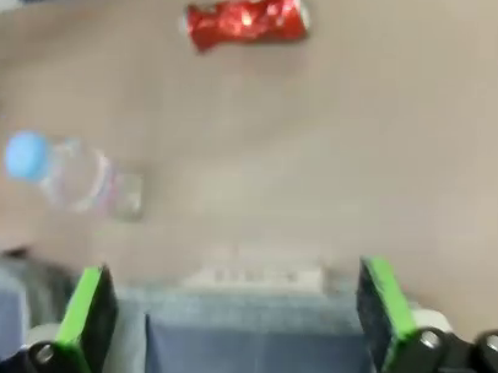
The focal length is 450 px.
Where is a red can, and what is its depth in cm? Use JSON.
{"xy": [275, 17], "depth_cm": 41.7}
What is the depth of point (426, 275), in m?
0.349
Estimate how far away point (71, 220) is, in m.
0.458
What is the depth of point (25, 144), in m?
0.291
